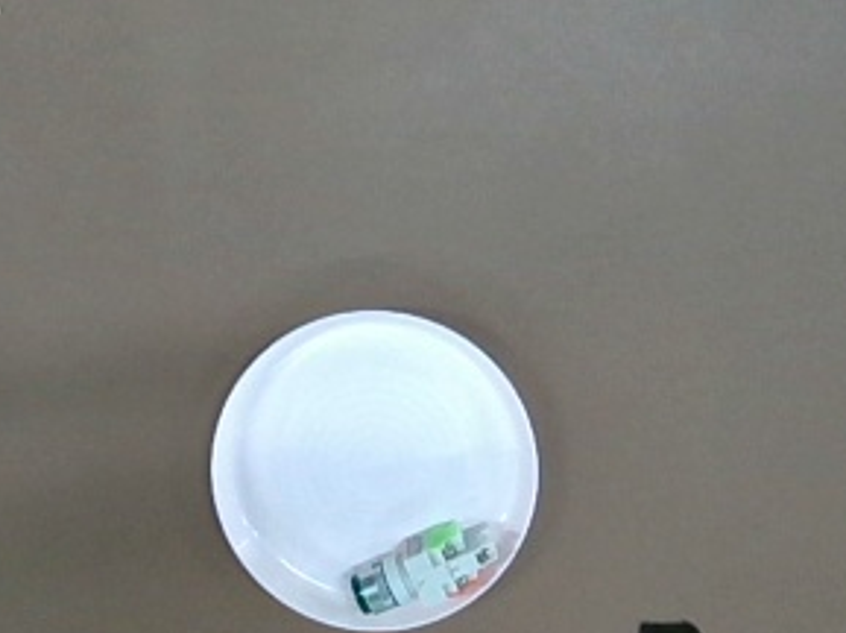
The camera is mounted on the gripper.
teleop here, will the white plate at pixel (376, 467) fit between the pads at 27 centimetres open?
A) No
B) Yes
B
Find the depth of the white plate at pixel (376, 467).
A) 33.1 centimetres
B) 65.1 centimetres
B
